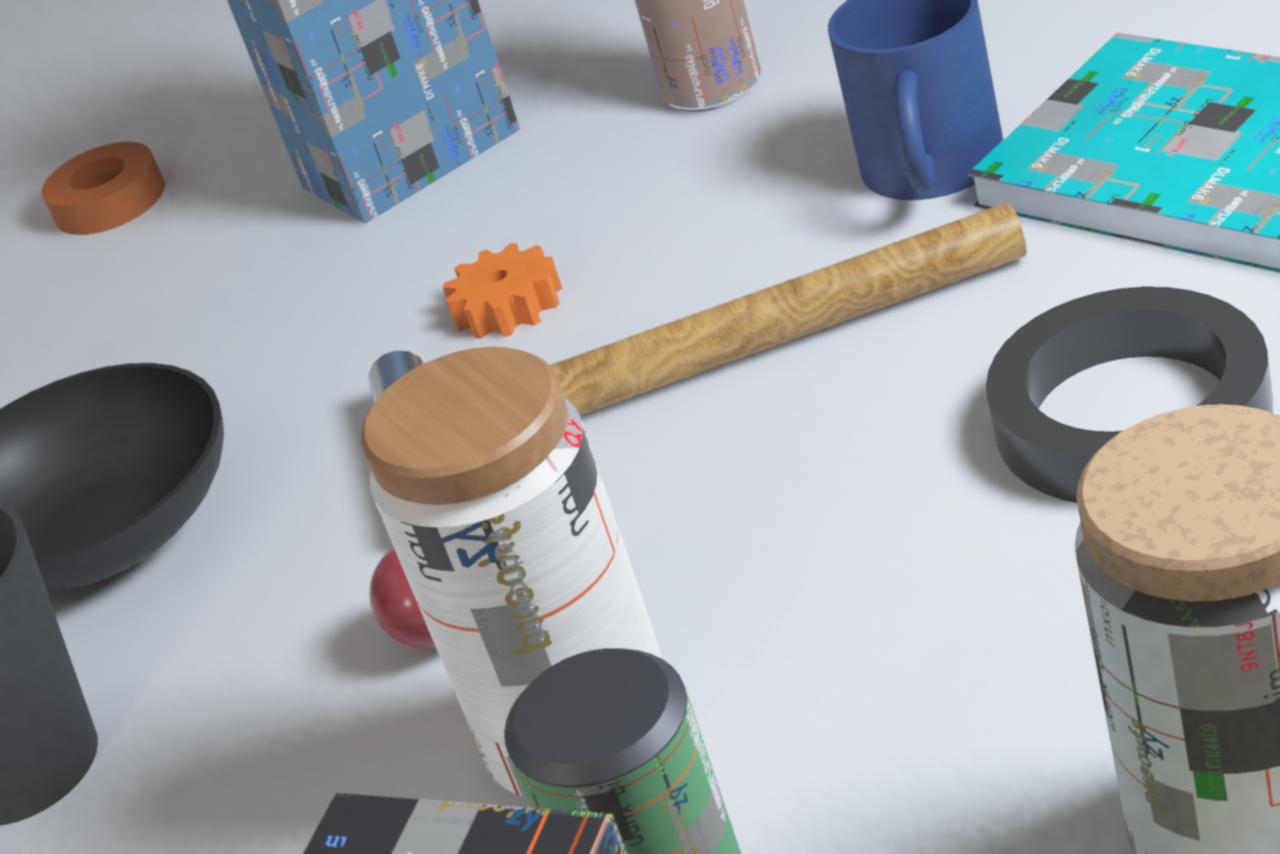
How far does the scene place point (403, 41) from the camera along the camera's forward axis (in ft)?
3.722

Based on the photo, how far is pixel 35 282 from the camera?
47.28 inches

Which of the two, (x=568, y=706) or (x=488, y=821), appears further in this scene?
(x=568, y=706)

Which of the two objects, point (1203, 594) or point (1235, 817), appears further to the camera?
point (1235, 817)

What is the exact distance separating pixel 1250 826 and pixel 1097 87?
0.479 metres

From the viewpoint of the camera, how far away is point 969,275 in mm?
981

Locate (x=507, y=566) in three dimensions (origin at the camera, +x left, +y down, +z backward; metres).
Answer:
(0.042, 0.045, -0.728)

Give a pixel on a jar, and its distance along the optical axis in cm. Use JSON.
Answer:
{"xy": [500, 529], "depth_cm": 71.9}

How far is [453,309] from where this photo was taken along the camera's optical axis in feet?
3.447

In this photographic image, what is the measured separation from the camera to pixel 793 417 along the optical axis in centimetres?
94.1

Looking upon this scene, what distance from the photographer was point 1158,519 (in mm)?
620

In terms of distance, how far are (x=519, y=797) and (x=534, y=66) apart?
553 millimetres

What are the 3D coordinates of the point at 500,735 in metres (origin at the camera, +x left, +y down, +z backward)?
(0.048, 0.106, -0.779)

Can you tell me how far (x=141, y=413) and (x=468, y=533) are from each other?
362 millimetres

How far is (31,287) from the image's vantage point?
1198mm

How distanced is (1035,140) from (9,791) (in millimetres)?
522

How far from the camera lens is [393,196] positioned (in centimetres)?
116.4

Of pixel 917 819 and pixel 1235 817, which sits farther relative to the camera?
pixel 917 819
